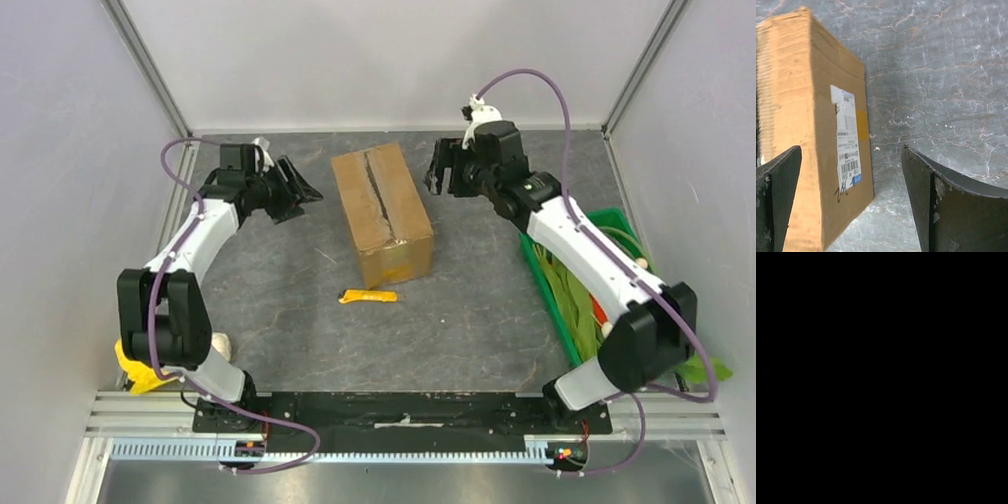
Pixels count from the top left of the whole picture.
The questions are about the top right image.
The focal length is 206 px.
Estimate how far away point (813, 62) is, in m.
0.21
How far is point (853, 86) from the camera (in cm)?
30.9
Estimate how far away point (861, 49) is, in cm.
38.1
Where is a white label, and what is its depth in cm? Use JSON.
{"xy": [846, 138], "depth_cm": 26.5}
